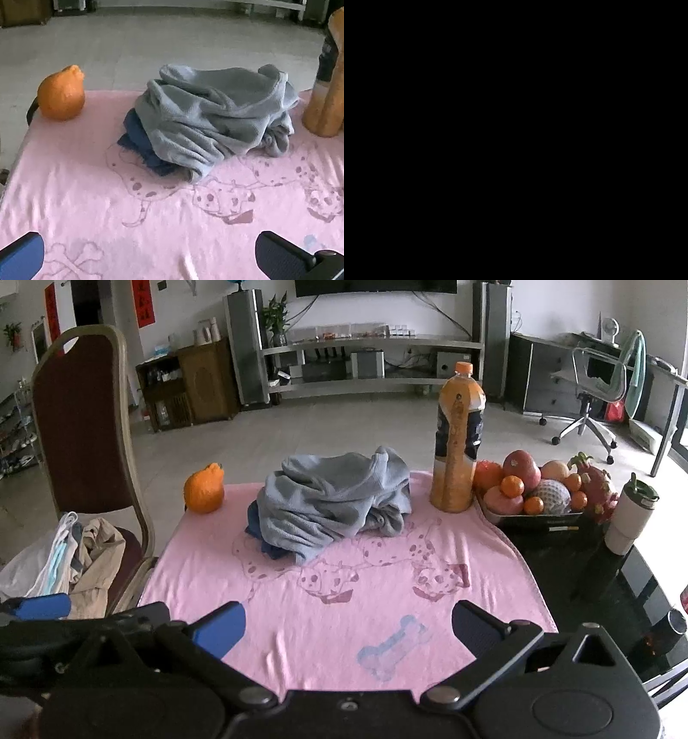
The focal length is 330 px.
Range to the spot at x=40, y=29? -> 2048mm.
At what distance from the camera does the spot at x=209, y=111 appear? -> 515mm.
depth of the spot at x=326, y=161 -> 572mm.
From where the camera stands, is the spot at x=114, y=5 or the spot at x=70, y=213 closer? -> The spot at x=70, y=213.
How long would a straight line from the spot at x=70, y=213 to the spot at x=290, y=213 be? -> 333mm.
Say the depth of the spot at x=290, y=213. -> 478mm.
